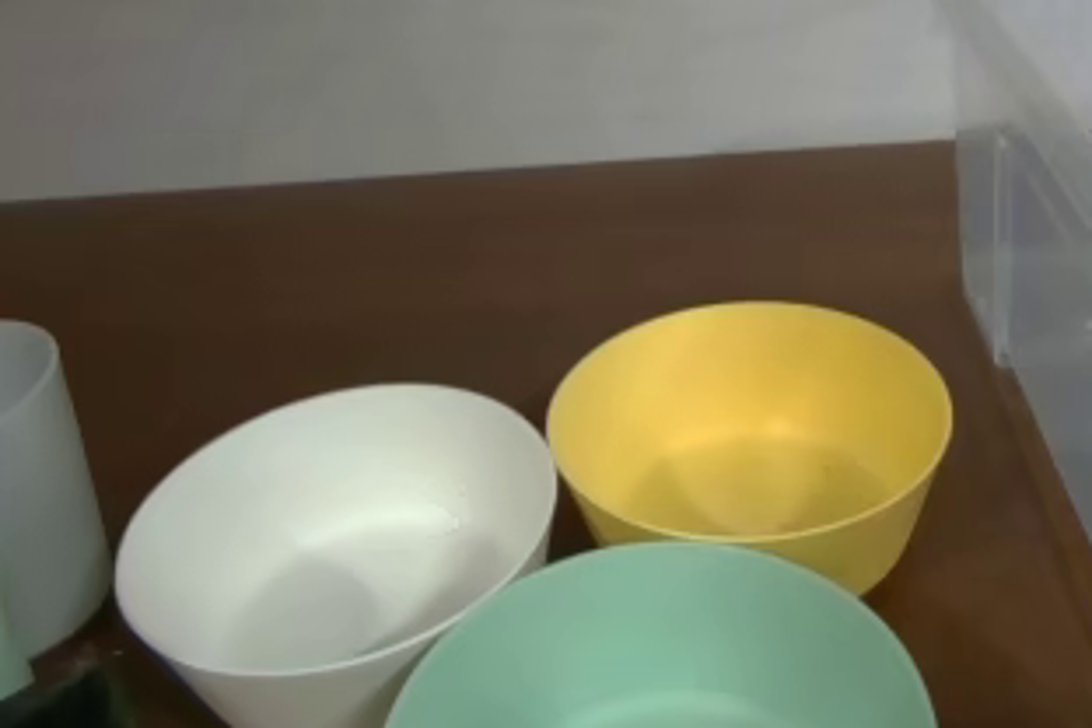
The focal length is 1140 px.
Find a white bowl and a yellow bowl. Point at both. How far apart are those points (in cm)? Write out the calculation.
White bowl: pixel (351, 519), depth ≈ 36.6 cm
Yellow bowl: pixel (754, 418), depth ≈ 39.8 cm
Gap in the image plane ≈ 13.4 cm
Depth gap = 39.8 − 36.6 = 3.2 cm
Straight-line distance = √(gap in the image plane² + depth gap²) = √(13.4² + 3.2²) = 13.8 cm
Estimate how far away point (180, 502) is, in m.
0.329
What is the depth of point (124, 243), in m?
0.580
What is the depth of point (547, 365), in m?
0.454
